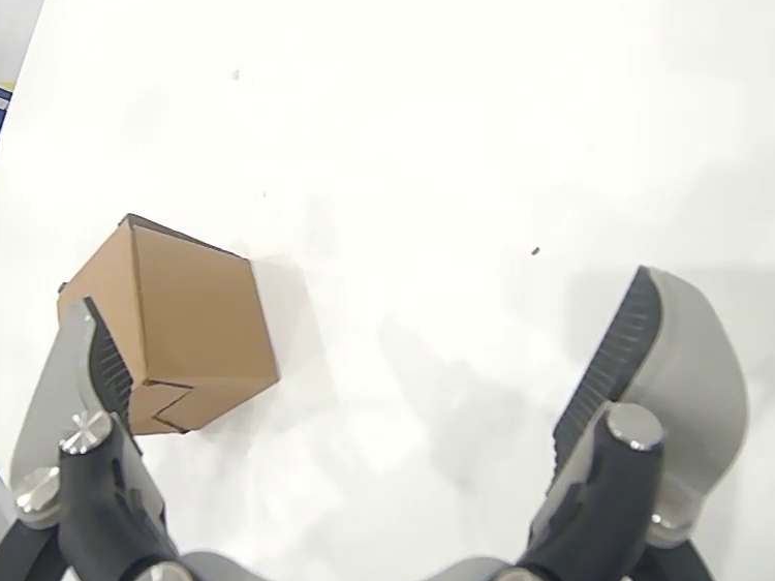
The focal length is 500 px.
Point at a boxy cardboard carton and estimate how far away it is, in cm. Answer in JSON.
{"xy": [189, 327], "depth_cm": 24.3}
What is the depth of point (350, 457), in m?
0.235
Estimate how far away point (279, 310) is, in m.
0.281
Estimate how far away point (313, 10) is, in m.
0.317
